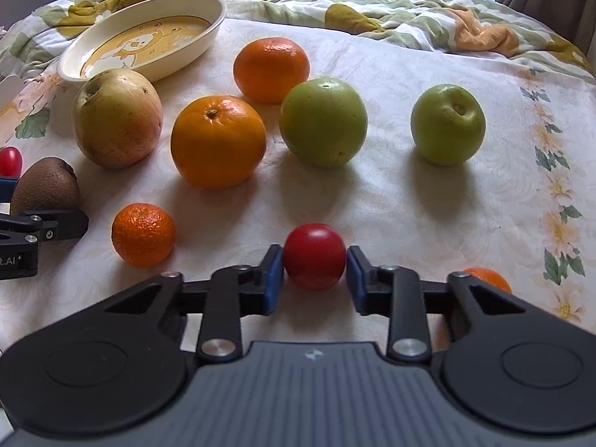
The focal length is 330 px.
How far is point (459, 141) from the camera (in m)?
0.176
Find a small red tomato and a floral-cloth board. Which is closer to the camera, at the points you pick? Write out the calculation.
Small red tomato: at (314, 251), depth ~ 12.6 cm
Floral-cloth board: at (538, 208), depth ~ 18.0 cm
Comparison: 12.6 < 18.0
Answer: small red tomato
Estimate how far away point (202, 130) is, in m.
0.161
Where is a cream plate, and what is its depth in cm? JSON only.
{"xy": [154, 36], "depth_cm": 31.7}
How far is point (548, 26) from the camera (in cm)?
94.7
